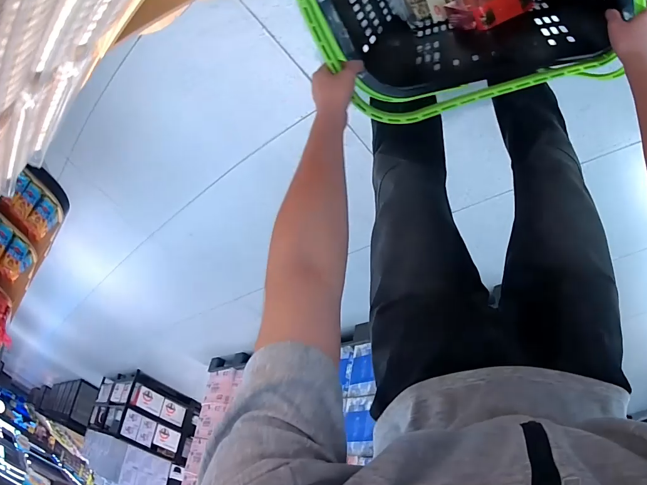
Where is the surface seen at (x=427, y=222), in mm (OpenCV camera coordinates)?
(163, -33, 595)

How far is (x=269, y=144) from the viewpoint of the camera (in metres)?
1.32

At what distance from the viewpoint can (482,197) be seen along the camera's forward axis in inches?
47.07

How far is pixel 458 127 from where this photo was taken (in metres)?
1.06

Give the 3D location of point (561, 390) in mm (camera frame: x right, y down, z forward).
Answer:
(271, 175, 361)

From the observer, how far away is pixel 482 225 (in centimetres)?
125.7

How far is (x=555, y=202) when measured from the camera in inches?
20.18

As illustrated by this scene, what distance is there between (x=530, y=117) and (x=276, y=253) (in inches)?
21.39

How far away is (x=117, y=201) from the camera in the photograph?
1675 millimetres

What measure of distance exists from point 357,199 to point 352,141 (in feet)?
0.61

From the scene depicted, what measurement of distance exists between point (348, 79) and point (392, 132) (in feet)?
0.90

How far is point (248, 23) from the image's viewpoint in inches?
38.01

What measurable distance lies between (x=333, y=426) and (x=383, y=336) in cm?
26.8

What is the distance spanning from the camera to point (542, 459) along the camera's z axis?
0.18 metres

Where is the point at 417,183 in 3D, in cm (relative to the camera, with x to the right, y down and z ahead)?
(16.0, -10.2, 64.6)

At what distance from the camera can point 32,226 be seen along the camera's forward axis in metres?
1.45
